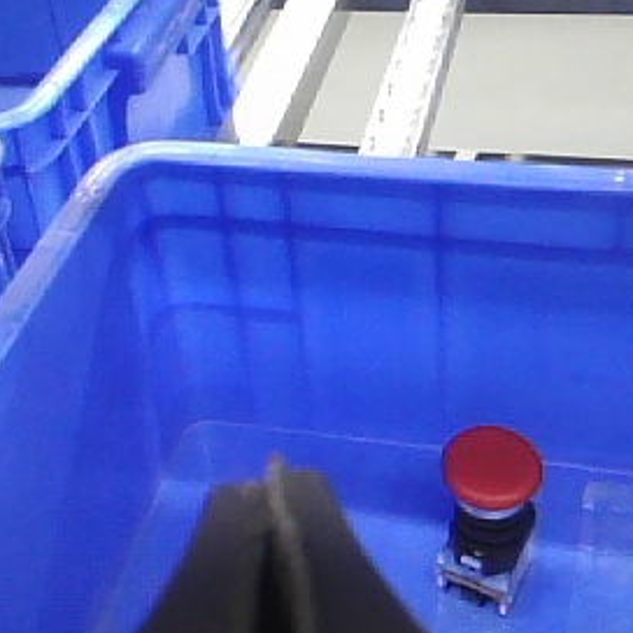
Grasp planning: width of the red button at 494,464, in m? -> 0.036 metres
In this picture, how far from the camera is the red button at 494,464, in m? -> 0.444 metres
